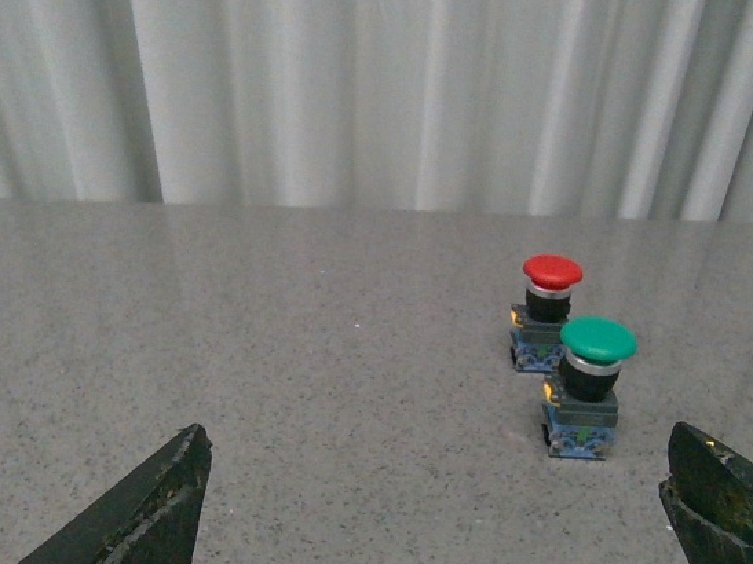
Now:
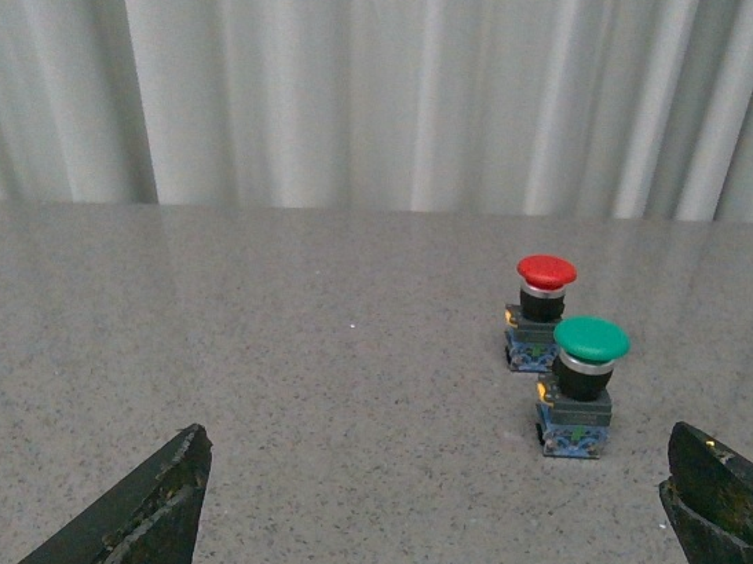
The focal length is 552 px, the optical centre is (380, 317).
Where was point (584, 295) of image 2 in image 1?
[589, 295]
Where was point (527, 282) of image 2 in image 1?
[533, 282]
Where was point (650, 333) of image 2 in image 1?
[656, 334]
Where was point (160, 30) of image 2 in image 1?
[165, 30]
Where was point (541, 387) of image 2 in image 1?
[547, 387]
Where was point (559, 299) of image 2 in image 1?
[565, 299]
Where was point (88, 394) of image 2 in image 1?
[94, 392]
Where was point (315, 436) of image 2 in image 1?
[321, 436]
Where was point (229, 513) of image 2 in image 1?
[234, 513]
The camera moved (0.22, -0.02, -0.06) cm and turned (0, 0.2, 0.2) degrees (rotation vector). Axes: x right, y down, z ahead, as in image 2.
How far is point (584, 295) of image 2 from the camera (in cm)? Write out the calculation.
Match in image 1: (589, 295)
Lens distortion: small
Without the rotation = (589, 295) rotated by (0, -0.2, -0.2) degrees = (587, 294)
Disparity in x = 587 − 584 = 3 px, too small to triangulate
Depth ≈ 48.2 cm
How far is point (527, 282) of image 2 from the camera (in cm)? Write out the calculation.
Match in image 1: (533, 282)
Lens distortion: small
Without the rotation = (533, 282) rotated by (0, -0.2, -0.2) degrees = (531, 282)
Disparity in x = 531 − 527 = 4 px, too small to triangulate
Depth ≈ 35.5 cm
